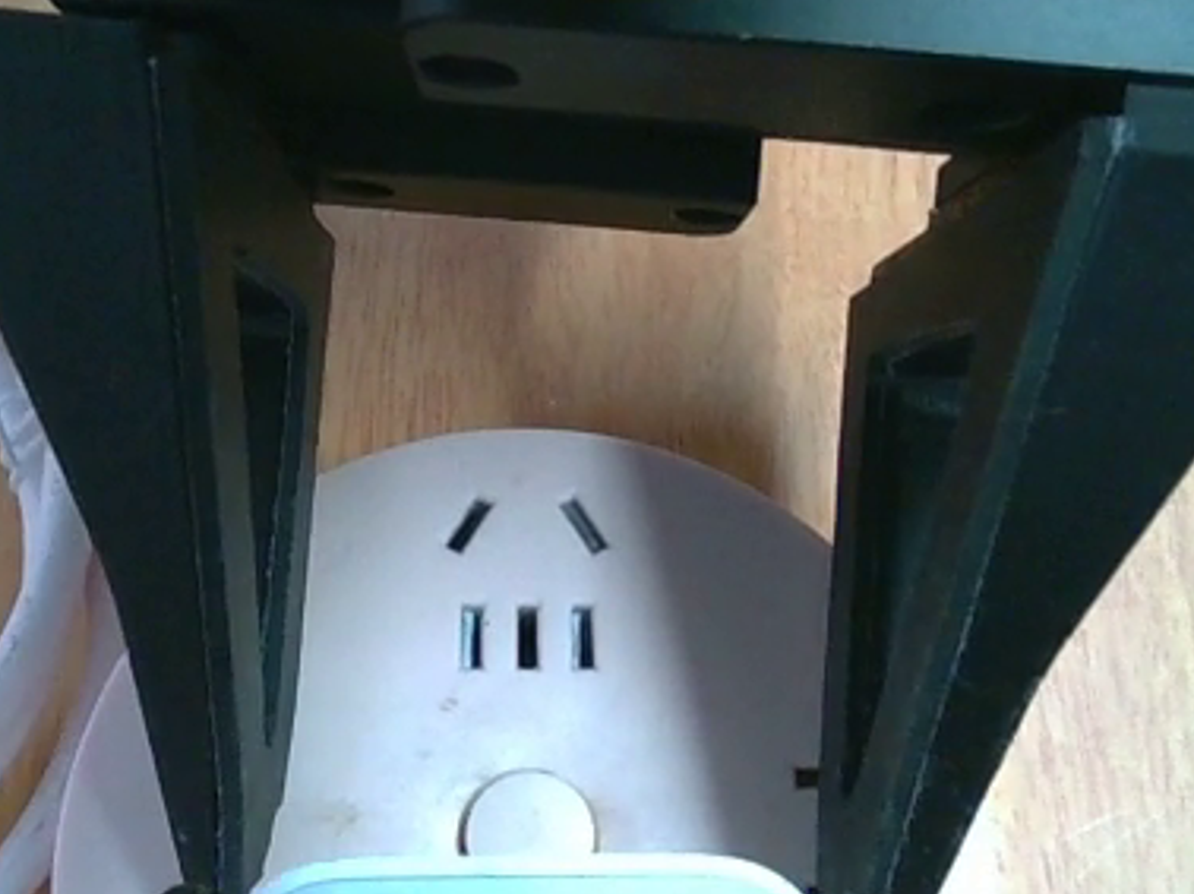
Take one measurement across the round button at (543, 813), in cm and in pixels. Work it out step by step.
Actual span: about 1.3 cm
Edges: (469, 813), (592, 813)
Apparent span = 592 - 469 = 123 px
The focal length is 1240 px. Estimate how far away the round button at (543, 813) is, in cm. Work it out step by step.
Distance from the camera = focal length * actual span / apparent span = 1240 * 1.3 / 123 = 13.1 cm
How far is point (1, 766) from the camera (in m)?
0.16
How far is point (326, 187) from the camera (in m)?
0.14
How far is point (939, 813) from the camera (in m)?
0.11
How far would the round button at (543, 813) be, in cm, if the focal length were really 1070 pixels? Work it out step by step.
Distance from the camera = focal length * actual span / apparent span = 1070 * 1.3 / 123 = 11.3 cm
